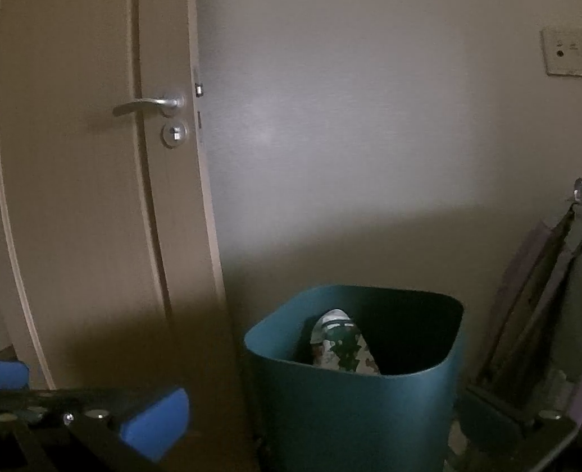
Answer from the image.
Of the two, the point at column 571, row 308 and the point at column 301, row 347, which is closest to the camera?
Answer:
the point at column 571, row 308
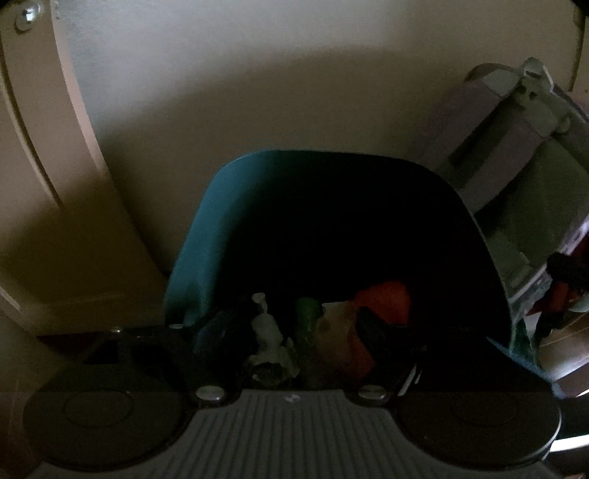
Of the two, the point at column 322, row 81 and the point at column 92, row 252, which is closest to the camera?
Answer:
the point at column 322, row 81
